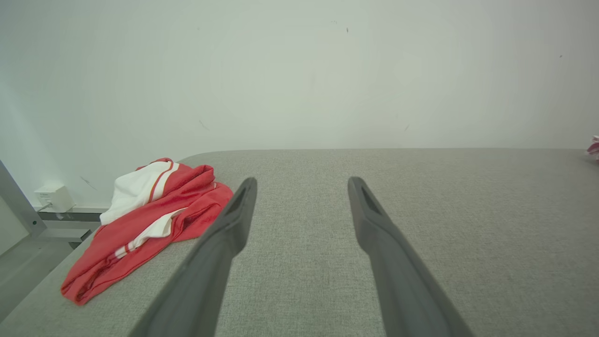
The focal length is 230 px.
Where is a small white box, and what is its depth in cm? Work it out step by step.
Position in the image: (54, 196)
Edges: (47, 184), (62, 212)
Span in pixels = sqrt((62 - 47)**2 + (212 - 184)**2) = 32 px
Real span ~ 10.9 cm
Distance from the camera = focal length * real span / span in pixels = 230 * 10.9 / 32 = 78.3 cm
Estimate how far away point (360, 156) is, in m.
0.440
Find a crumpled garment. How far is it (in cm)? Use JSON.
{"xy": [149, 220], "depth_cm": 26.9}
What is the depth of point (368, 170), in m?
0.382
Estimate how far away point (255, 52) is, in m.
0.560
